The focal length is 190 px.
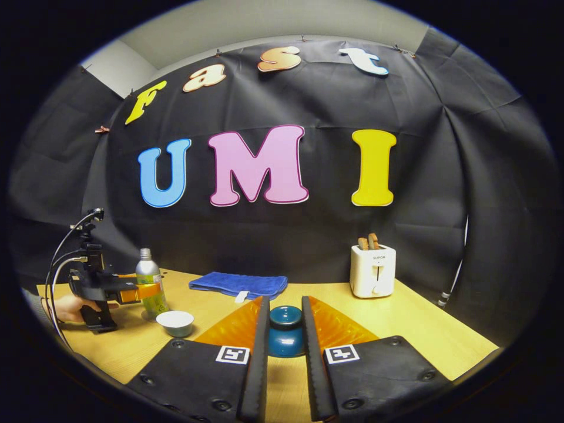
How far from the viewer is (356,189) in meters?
0.60

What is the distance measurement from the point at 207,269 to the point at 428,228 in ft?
2.98

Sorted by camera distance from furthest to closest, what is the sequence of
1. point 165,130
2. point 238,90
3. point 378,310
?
point 165,130 → point 238,90 → point 378,310

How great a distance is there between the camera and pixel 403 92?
482mm

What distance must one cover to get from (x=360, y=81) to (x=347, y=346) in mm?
863

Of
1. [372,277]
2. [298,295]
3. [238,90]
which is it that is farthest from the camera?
[238,90]

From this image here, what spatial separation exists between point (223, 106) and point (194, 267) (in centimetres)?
83.7

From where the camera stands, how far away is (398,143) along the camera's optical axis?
1.726ft

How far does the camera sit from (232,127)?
675 mm

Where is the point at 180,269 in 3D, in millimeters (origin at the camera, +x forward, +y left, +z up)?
(788, 497, -320)

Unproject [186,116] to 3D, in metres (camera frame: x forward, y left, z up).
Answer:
(0.712, 0.458, 0.521)

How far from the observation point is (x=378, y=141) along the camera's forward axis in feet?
1.79

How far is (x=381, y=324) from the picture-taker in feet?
1.02

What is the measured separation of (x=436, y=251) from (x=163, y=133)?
4.283 ft

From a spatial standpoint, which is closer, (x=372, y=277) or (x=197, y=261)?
(x=372, y=277)

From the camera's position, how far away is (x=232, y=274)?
74.8cm

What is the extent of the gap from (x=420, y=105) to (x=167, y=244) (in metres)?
1.29

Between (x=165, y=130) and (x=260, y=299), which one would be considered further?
(x=165, y=130)

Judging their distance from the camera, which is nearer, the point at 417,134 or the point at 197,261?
the point at 417,134

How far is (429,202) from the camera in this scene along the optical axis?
0.50 meters

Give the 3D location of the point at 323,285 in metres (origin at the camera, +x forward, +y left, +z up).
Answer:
(0.648, -0.155, -0.317)

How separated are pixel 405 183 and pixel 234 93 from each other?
809 mm

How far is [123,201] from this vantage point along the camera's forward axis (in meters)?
0.79
